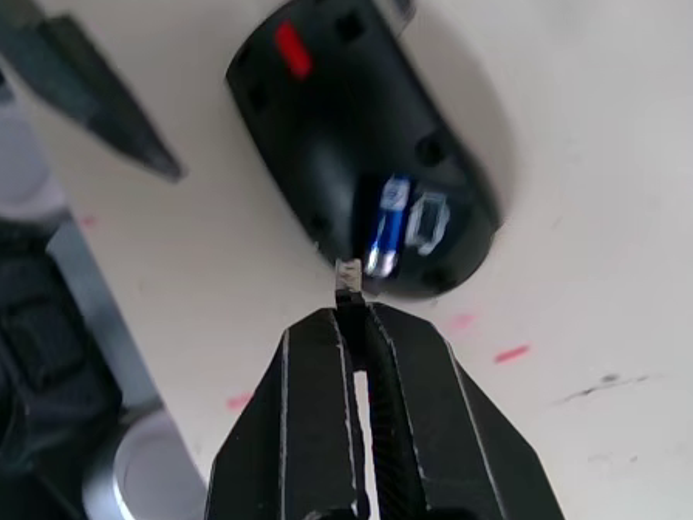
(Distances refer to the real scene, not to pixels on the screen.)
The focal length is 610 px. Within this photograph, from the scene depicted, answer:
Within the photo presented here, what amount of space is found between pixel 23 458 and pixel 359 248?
0.927 ft

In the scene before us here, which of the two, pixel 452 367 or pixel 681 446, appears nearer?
pixel 452 367

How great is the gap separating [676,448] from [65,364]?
34.7 centimetres

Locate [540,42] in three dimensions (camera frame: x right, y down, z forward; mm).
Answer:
(59, -67, 196)

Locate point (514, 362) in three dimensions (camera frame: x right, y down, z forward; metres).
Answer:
(0.056, 0.034, 0.207)

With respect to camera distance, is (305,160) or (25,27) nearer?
(25,27)

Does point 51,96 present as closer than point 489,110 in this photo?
Yes

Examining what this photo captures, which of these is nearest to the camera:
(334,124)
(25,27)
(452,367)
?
(452,367)

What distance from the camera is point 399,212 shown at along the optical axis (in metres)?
0.186

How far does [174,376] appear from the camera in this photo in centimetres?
23.8

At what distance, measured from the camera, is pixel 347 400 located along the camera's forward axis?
6.9cm

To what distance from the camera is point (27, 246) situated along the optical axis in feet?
1.378

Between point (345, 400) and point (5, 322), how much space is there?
14.16 inches

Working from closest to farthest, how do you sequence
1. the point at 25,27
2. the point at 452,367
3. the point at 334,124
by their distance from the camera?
the point at 452,367 → the point at 25,27 → the point at 334,124

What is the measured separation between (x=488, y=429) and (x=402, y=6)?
0.396 ft

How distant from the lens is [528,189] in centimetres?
20.1

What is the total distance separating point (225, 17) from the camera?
0.217 m

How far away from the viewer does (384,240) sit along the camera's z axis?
7.43 inches

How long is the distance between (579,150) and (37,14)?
159 millimetres

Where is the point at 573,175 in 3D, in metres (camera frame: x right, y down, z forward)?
(0.070, -0.026, 0.198)

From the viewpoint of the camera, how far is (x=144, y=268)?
23.4 cm

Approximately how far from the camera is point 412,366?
74 millimetres

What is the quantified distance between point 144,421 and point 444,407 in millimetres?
395
